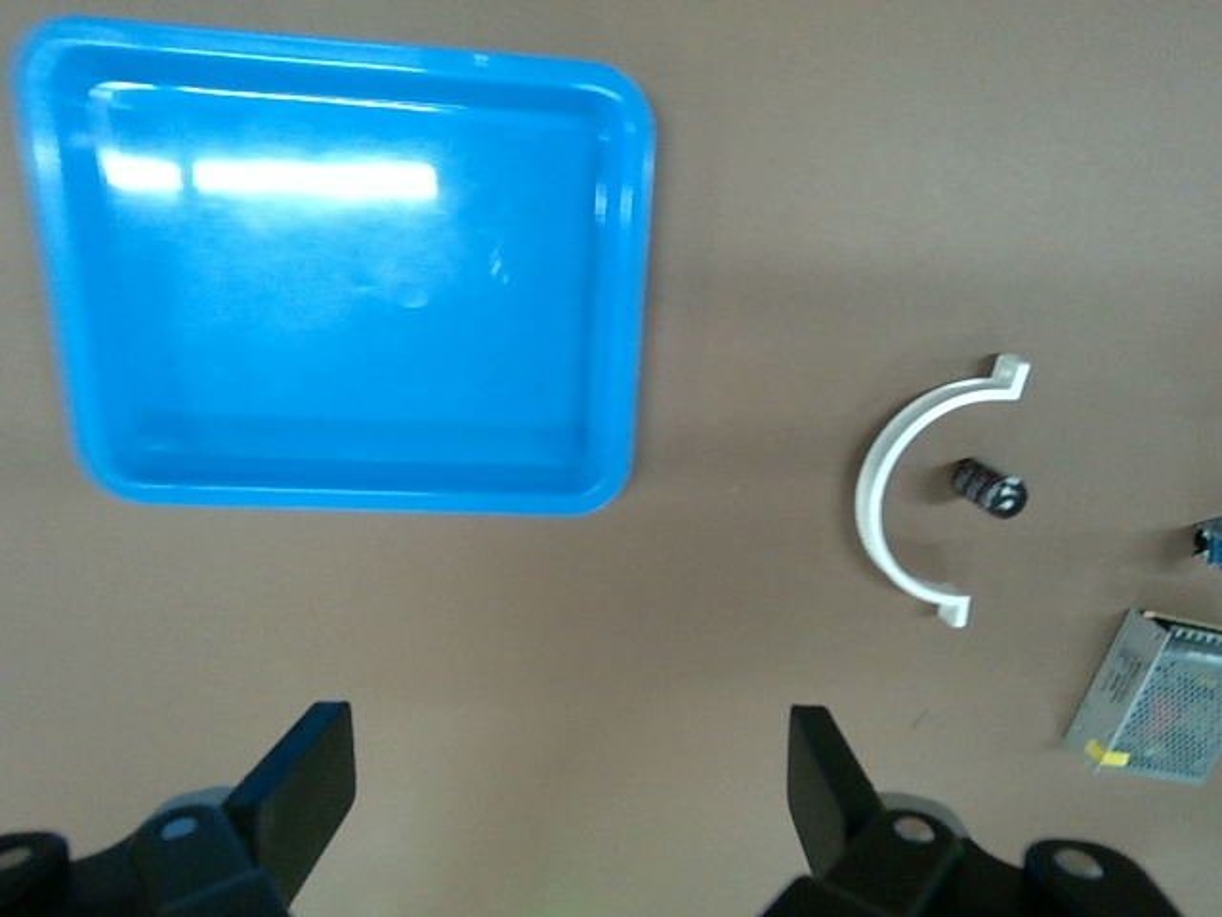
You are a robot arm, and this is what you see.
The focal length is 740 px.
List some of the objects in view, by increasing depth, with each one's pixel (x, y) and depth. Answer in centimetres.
- blue plastic tray: [281, 270]; 44.4 cm
- small black cylinder: [999, 493]; 48.5 cm
- white curved plastic part: [1007, 383]; 48.8 cm
- metal power supply: [1154, 705]; 56.2 cm

